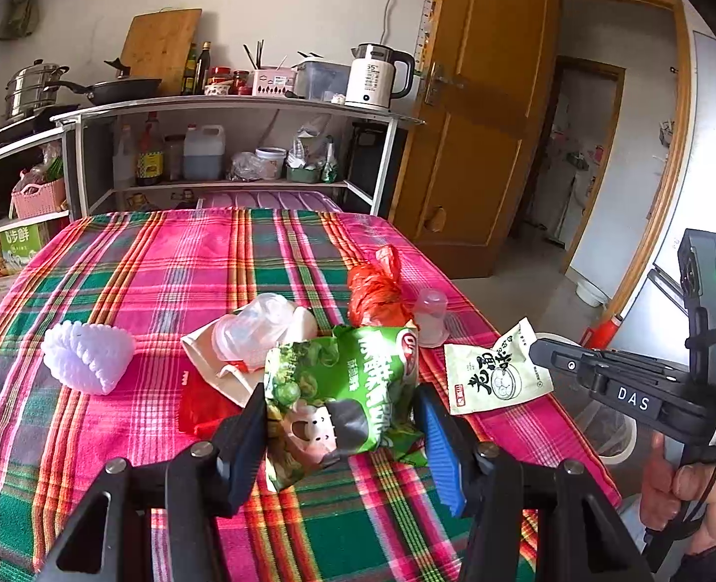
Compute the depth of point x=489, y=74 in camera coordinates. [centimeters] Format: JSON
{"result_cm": 99.2}
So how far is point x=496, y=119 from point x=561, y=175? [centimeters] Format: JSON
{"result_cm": 248.8}
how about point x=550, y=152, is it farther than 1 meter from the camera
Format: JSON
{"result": true}
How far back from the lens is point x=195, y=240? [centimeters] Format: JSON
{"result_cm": 36.9}
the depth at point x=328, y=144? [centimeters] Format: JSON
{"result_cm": 115.7}
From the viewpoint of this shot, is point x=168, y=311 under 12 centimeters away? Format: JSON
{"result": false}
